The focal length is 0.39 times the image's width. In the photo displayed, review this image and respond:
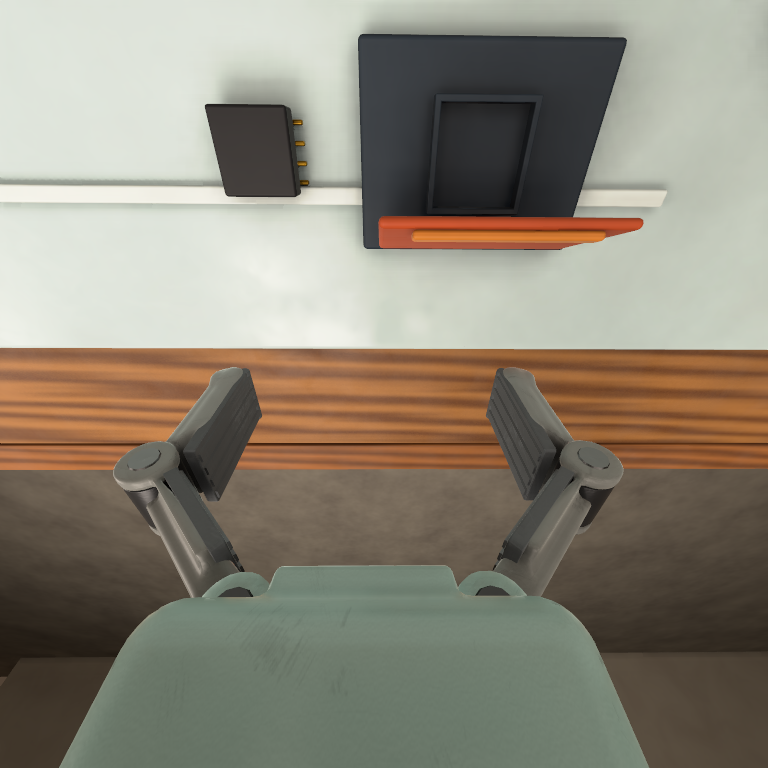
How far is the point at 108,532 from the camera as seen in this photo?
2074mm

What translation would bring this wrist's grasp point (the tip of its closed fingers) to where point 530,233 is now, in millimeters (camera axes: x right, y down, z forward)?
(79, -80, 32)

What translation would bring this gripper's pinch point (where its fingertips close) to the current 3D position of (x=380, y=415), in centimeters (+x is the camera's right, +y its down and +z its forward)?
(0.0, 3.7, 28.2)

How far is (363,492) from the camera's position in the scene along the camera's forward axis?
6.105 ft

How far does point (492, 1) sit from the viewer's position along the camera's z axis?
19.4 cm

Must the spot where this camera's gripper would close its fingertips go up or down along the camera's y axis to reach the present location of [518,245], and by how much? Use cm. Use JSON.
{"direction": "up", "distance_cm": 9.7}

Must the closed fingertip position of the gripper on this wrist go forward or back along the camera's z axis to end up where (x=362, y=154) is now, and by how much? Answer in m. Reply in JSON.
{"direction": "forward", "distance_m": 0.089}

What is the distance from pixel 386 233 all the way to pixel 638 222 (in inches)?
5.02

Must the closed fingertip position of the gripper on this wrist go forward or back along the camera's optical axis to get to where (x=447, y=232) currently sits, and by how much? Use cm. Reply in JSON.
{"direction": "forward", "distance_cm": 3.1}

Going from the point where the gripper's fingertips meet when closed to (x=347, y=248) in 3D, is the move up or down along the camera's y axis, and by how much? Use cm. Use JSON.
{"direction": "up", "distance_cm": 11.6}

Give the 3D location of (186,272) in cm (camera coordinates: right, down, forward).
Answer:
(-17.1, -9.6, 28.4)

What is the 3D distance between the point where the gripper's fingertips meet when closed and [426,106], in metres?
0.197

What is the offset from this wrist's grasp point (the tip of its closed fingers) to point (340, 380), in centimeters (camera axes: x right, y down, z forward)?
(-4.7, -0.7, 25.0)

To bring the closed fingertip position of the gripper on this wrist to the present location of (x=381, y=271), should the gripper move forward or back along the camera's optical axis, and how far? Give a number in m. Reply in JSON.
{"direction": "forward", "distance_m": 0.149}

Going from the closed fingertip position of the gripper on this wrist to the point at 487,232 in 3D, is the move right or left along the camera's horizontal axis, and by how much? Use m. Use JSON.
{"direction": "right", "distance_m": 0.057}

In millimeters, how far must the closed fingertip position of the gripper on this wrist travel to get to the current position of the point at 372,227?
168

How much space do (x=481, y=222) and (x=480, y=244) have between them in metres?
0.058

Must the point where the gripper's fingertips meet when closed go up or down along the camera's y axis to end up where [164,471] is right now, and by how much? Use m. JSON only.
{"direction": "down", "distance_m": 0.020}

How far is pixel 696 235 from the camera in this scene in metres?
0.270

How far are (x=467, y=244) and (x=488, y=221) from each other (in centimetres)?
5.7
